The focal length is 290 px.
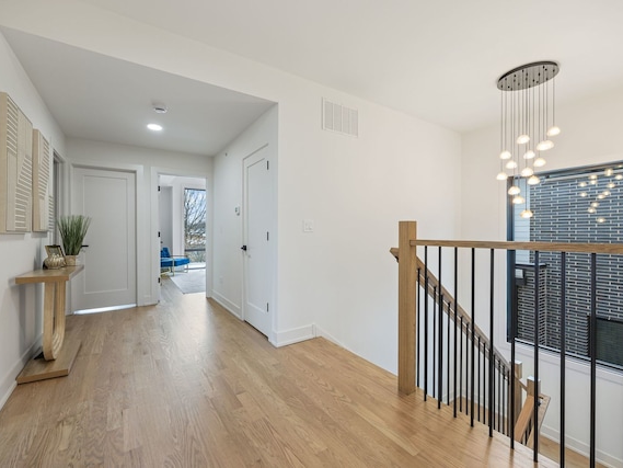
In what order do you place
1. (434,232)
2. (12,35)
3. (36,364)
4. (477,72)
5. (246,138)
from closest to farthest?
(12,35), (36,364), (477,72), (246,138), (434,232)

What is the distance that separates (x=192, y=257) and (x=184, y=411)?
26.1ft

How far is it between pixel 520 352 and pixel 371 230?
2.69 m

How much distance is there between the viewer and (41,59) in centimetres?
211

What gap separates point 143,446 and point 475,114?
4.81 meters

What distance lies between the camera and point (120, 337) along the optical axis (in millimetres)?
2986

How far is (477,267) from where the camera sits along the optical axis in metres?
4.40

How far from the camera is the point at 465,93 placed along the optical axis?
3.43 meters

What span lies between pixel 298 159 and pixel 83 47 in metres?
1.82

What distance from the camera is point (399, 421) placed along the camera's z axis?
175 cm

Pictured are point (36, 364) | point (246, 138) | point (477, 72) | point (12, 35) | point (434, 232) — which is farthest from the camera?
point (434, 232)

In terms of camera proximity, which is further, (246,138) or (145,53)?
(246,138)

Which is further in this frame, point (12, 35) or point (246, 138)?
point (246, 138)

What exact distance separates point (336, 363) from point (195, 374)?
3.72 feet

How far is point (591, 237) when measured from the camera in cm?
365

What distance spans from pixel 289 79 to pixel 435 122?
2.45 m

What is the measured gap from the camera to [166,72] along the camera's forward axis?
90.6 inches

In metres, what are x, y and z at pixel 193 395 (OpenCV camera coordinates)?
(-0.80, 1.09, 1.97)

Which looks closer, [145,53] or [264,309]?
[145,53]

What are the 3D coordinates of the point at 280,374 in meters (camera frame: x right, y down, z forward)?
(-0.24, 1.09, 2.29)

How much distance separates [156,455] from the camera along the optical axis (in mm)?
1435

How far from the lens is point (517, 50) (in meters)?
2.63

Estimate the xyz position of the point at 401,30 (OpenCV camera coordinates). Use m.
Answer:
(0.70, -1.60, 2.34)
